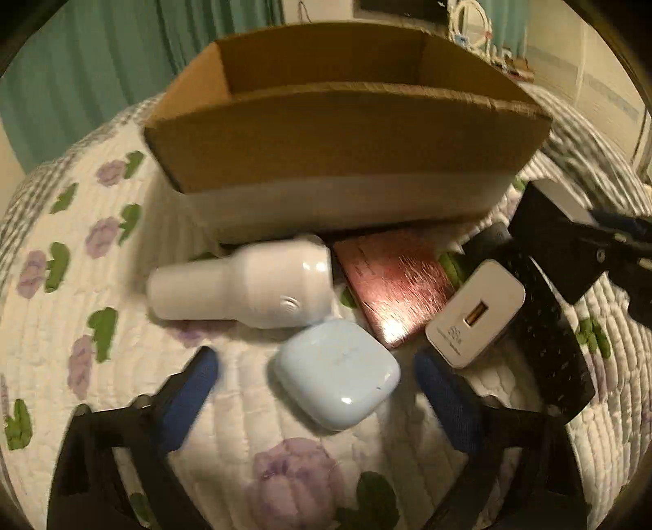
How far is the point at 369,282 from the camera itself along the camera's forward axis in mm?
137

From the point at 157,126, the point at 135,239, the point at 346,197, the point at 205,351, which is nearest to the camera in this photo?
the point at 157,126

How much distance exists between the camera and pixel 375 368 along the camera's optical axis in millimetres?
101

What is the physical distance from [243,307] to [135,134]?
1.083 feet

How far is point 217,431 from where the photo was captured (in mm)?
90

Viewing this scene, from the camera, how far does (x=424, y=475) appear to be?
8.1 cm

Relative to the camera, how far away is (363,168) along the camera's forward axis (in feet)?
0.333

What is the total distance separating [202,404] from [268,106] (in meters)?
0.116

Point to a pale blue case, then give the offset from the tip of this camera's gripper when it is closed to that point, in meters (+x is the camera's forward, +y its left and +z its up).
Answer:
(336, 373), offset (-0.034, -0.009, -0.004)

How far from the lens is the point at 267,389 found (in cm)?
10.4

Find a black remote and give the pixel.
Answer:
(550,338)

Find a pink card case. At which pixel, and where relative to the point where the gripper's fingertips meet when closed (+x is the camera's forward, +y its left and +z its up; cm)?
(393, 285), offset (0.7, -4.4, 3.1)

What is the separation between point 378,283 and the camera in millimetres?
137

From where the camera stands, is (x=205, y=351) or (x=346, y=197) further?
(x=346, y=197)

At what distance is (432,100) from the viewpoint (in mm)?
70

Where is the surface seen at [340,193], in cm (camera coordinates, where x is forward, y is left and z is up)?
(11.5, -1.2, 4.1)

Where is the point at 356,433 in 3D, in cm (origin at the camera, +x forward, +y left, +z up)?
(9.6, -1.8, -6.9)

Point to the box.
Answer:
(338,139)

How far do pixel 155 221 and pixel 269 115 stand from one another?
15.3 centimetres

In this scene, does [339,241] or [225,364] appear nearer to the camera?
[225,364]

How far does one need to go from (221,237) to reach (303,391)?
9.6 cm

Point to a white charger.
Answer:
(475, 312)
